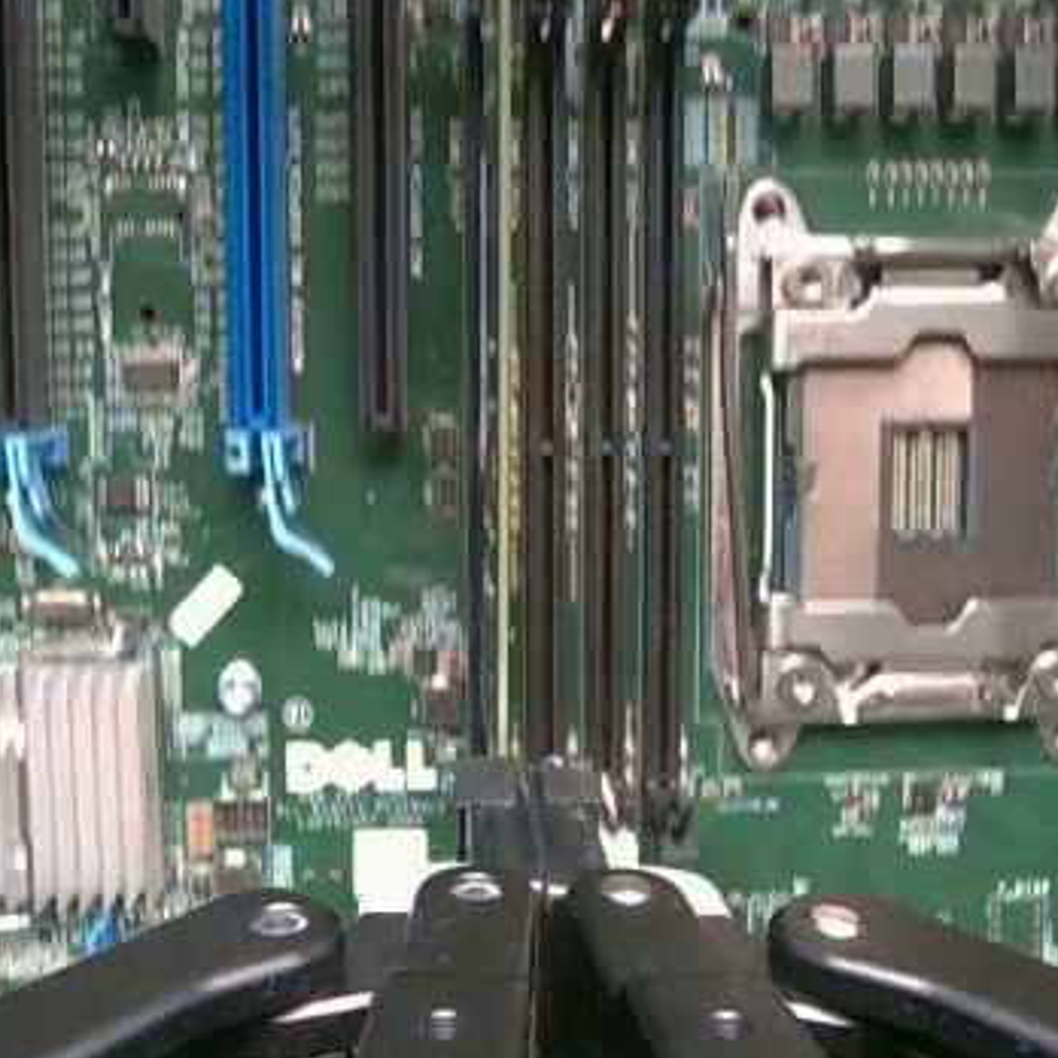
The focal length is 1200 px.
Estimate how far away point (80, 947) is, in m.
0.213
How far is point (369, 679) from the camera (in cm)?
21.3
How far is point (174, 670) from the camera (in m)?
0.212
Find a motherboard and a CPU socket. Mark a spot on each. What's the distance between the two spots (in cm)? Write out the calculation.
Motherboard: at (487, 177), depth ~ 20.6 cm
CPU socket: at (931, 393), depth ~ 21.0 cm
Gap in the image plane ~ 8.6 cm
Depth gap = 21.0 - 20.6 = 0.4 cm
Straight-line distance = sqrt(gap in the image plane**2 + depth gap**2) = sqrt(8.6**2 + 0.4**2) = 8.6 cm
